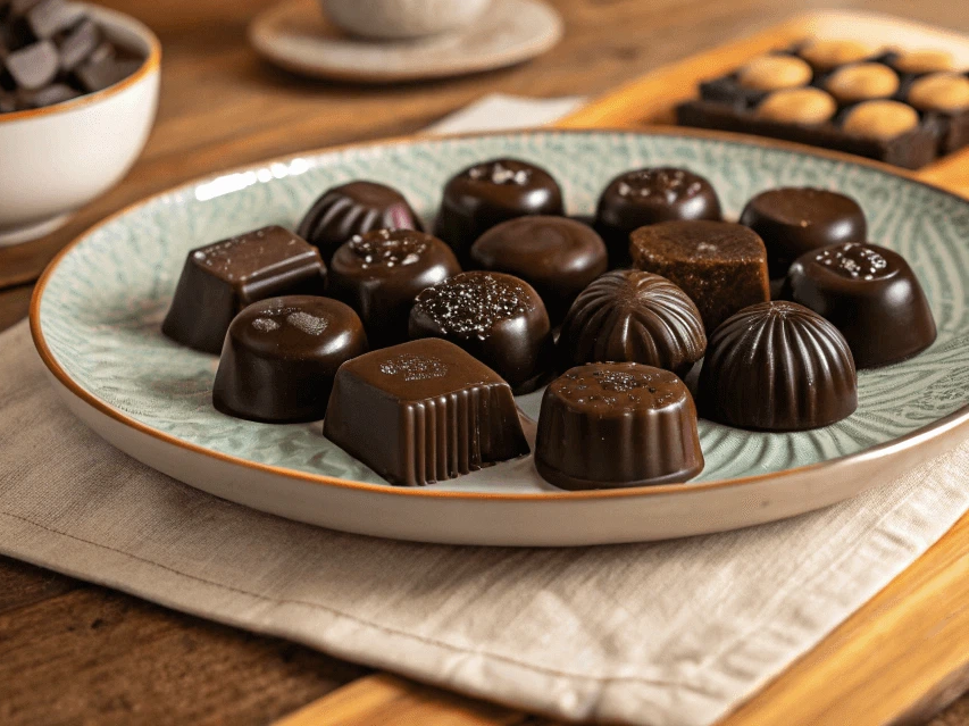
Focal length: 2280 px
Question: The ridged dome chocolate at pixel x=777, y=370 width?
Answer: 28 mm.

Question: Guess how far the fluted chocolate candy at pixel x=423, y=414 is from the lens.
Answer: 475 mm.

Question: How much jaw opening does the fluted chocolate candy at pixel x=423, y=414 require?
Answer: 31 mm.

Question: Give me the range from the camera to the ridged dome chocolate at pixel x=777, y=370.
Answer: 491 mm.

